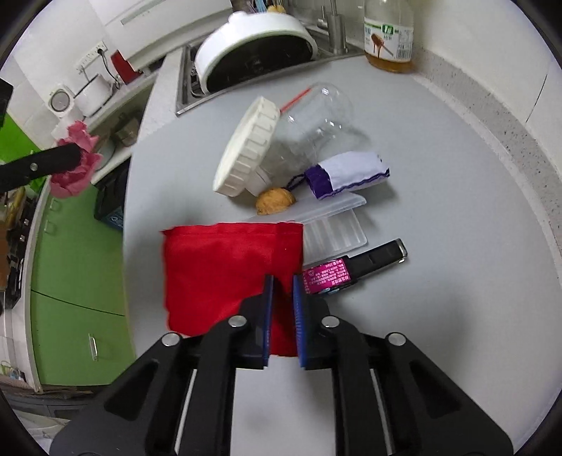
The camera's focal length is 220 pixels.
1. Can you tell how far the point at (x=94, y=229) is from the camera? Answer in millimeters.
981 mm.
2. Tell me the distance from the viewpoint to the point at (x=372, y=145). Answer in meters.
0.209 m.
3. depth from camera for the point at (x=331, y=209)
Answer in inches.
5.5 in.
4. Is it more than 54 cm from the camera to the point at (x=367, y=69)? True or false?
False.
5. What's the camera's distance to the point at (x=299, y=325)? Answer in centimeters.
7.8 cm.
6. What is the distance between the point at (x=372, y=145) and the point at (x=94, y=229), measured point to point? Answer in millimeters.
1487 mm.
